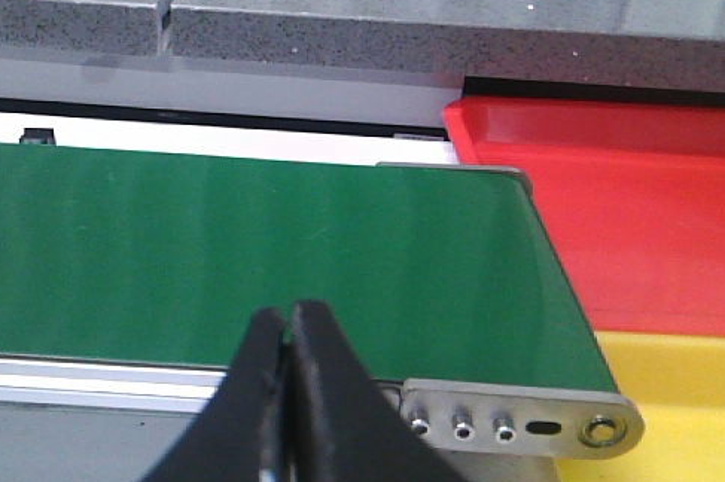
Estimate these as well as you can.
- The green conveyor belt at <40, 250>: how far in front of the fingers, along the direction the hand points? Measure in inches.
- Estimated 6.9 in.
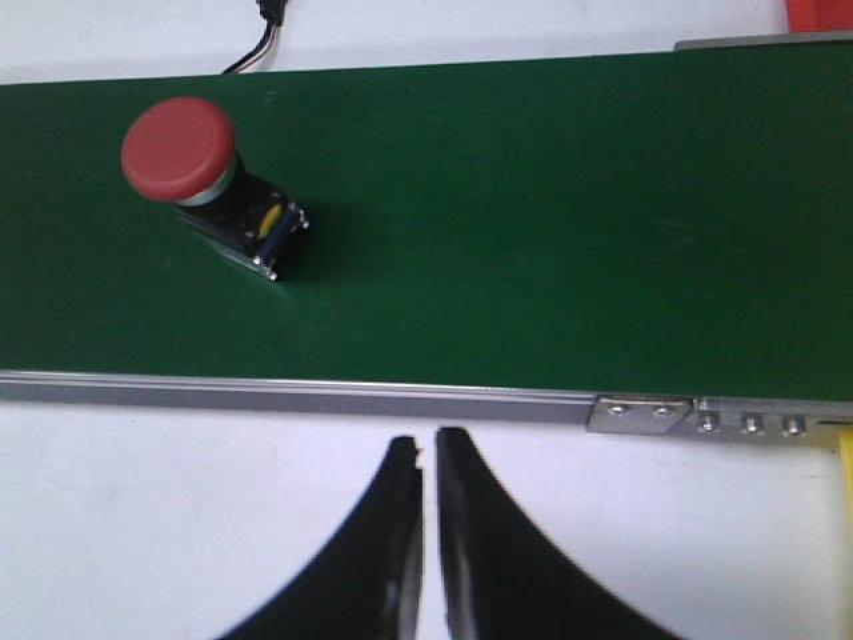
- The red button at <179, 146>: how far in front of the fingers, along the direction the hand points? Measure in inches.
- Estimated 4.3 in.
